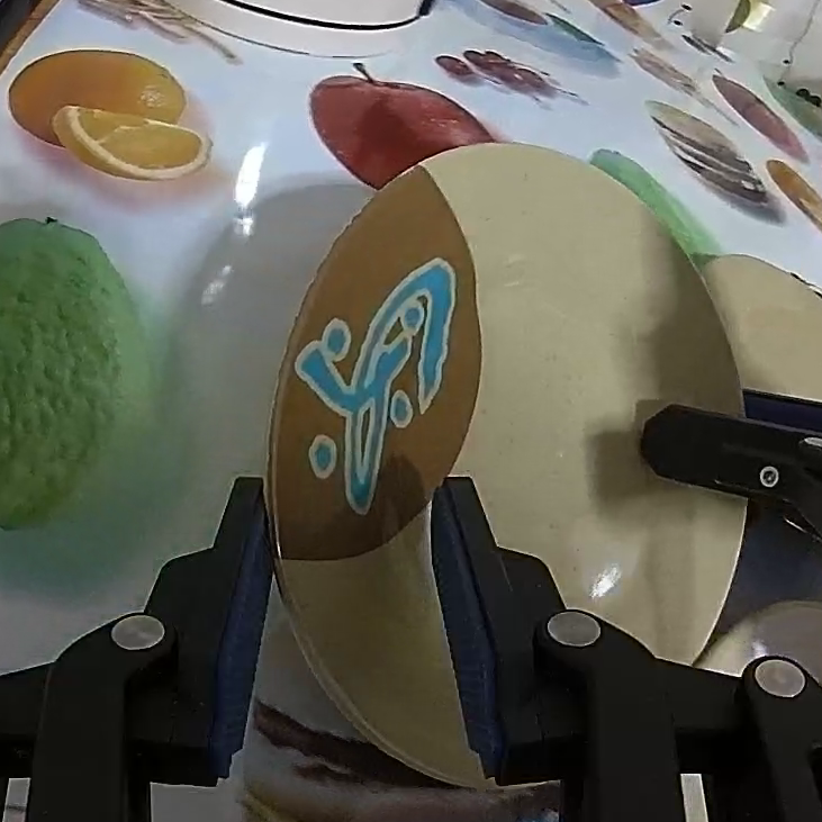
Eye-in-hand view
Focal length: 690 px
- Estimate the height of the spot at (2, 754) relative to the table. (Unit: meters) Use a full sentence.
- The spot at (2, 754) is 0.067m above the table.
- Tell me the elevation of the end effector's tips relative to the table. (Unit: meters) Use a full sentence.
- The tool tip's height over the table is 0.036m.
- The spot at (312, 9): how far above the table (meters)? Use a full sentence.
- The spot at (312, 9) is 0.021m above the table.
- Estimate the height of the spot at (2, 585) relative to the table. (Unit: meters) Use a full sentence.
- Measured up from the table, the spot at (2, 585) is at 0.000m.
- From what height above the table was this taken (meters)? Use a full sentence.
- The camera is 0.155m above the table.
